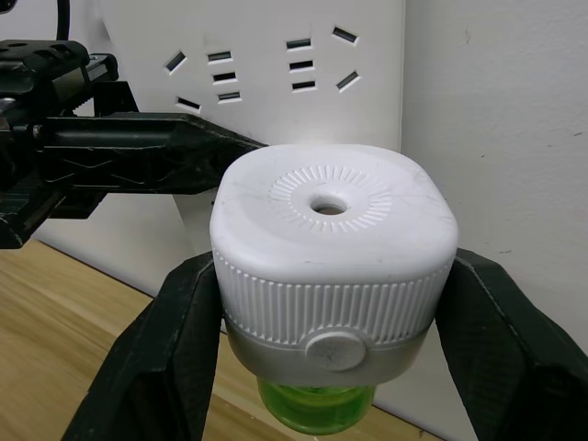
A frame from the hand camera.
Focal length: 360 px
Determine whether the white cap @ <333, 238> is narrower than 3 cm.
A. Yes B. No
=> B. No
Which sits further from the lens, the white cap @ <333, 238> or the small all-green liquid bottle @ <313, 411>?
A. the white cap B. the small all-green liquid bottle
=> B. the small all-green liquid bottle
